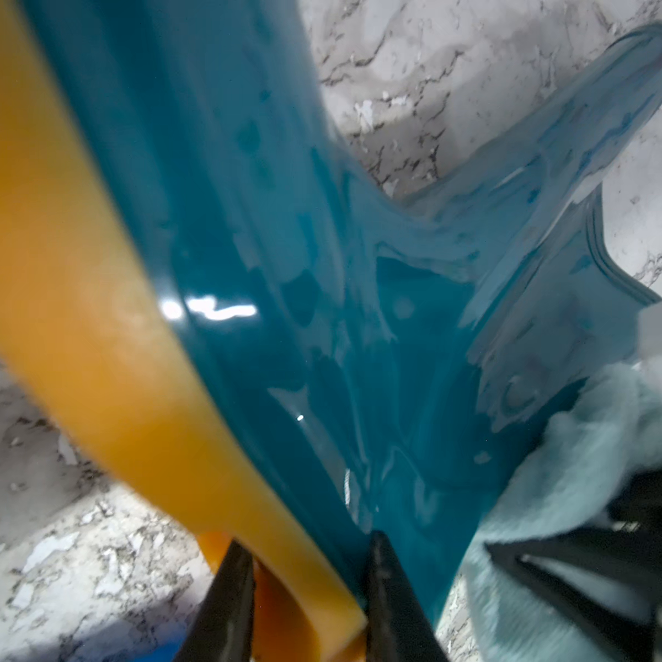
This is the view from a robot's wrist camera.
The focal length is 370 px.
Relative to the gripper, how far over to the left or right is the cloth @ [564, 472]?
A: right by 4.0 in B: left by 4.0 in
A
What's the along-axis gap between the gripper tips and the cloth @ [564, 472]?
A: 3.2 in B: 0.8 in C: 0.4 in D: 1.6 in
D
